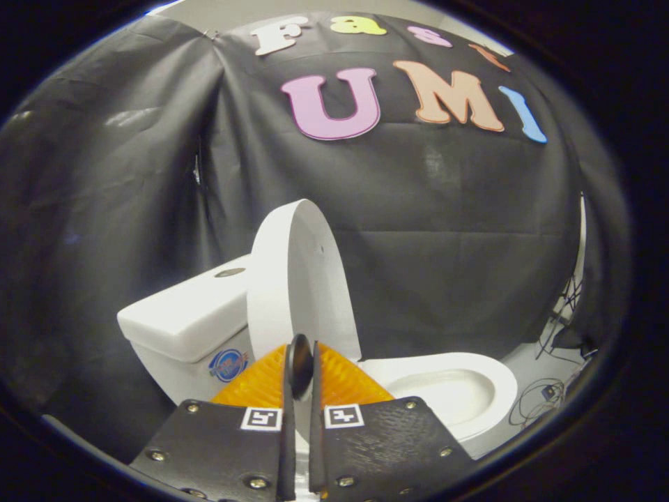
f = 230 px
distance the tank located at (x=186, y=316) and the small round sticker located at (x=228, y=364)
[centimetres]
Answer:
~7.2 cm
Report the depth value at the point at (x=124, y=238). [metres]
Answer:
About 0.376 m from the camera.
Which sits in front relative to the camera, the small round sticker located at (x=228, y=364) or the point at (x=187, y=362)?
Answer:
Should be the point at (x=187, y=362).
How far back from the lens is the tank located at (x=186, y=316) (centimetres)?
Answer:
I'd say 15.1 cm.
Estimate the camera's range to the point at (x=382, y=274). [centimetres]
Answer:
Approximately 74.2 cm.
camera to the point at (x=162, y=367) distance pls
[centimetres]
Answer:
Close to 14.7 cm.
